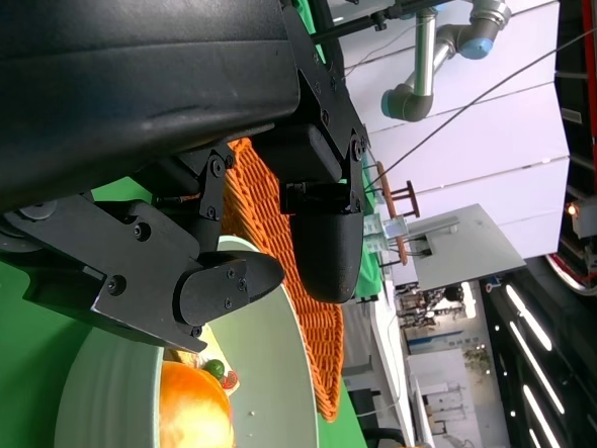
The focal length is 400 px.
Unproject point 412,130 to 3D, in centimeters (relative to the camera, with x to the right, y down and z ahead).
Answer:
(55.6, -45.5, 191.3)

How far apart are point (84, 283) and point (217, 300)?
0.148 feet

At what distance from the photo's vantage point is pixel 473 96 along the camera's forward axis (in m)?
1.814

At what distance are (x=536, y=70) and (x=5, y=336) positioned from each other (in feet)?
6.897

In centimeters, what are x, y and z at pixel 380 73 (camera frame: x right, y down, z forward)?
(37.5, -68.6, 177.9)

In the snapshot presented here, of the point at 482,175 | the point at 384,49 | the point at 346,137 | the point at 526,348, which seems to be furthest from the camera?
the point at 526,348

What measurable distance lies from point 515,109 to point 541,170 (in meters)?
0.378

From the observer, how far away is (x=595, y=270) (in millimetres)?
4470

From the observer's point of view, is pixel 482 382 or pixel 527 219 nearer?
pixel 527 219

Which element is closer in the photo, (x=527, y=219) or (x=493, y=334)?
(x=527, y=219)

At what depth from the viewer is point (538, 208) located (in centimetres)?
211.5

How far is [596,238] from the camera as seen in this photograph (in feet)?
14.645

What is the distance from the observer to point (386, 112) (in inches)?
61.12

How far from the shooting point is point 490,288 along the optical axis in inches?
195.55

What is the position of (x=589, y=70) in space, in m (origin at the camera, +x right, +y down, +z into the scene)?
(2.418, -1.279, 3.166)

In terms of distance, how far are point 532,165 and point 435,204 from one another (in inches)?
20.36

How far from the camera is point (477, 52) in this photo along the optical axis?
148.5 cm

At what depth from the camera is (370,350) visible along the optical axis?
1.239 meters

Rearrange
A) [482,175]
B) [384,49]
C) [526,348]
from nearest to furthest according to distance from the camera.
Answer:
[384,49]
[482,175]
[526,348]

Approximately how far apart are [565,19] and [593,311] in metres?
3.583

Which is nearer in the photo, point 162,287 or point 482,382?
point 162,287

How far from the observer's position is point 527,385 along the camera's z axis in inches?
200.85

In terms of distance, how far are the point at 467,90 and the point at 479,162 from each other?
377 millimetres
